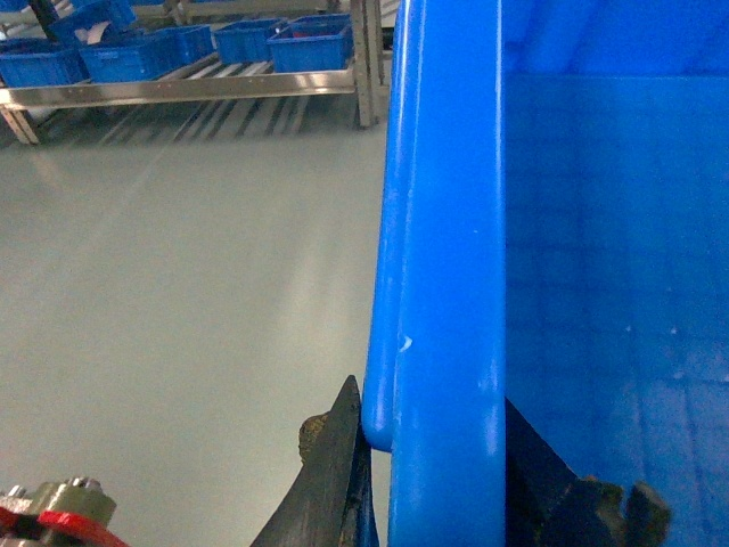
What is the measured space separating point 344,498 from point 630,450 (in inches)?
7.19

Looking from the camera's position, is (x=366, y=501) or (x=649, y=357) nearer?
(x=366, y=501)

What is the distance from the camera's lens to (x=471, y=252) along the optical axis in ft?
0.222

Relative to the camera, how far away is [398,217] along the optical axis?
72mm

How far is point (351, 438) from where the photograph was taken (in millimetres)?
83

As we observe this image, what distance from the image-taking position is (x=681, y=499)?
0.203 metres

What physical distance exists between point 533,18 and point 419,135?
208mm

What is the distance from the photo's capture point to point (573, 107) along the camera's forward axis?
0.259 meters

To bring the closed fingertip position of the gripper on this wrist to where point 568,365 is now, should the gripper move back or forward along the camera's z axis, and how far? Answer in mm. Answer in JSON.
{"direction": "forward", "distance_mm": 119}

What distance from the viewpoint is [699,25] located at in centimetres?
23.8

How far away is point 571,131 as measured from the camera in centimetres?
25.3

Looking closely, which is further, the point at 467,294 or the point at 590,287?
the point at 590,287

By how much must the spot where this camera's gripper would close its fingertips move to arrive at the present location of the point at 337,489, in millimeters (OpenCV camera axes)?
(-15, 10, -29)

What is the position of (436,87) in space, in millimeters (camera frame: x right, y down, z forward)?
(10, -33, 77)

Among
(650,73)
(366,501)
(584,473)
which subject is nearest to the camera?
(366,501)

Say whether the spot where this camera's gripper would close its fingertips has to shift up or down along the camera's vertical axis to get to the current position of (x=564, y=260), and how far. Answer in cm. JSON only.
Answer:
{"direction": "up", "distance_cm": 3.4}

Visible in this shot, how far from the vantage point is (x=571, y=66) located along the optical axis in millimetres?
257

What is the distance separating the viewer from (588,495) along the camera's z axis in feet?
0.209

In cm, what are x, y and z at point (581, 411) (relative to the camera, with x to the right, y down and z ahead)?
(9.5, 6.0, 21.1)

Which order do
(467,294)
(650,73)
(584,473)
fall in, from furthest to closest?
(650,73) → (584,473) → (467,294)

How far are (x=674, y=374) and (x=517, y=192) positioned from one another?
118mm

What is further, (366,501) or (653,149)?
(653,149)

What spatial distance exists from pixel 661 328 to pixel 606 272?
0.037 metres

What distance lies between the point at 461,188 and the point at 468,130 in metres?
0.011

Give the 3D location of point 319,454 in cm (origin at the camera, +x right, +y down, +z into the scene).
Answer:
(-0.9, 2.8, 7.4)

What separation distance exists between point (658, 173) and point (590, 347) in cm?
10.1

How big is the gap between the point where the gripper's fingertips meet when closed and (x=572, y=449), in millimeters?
142
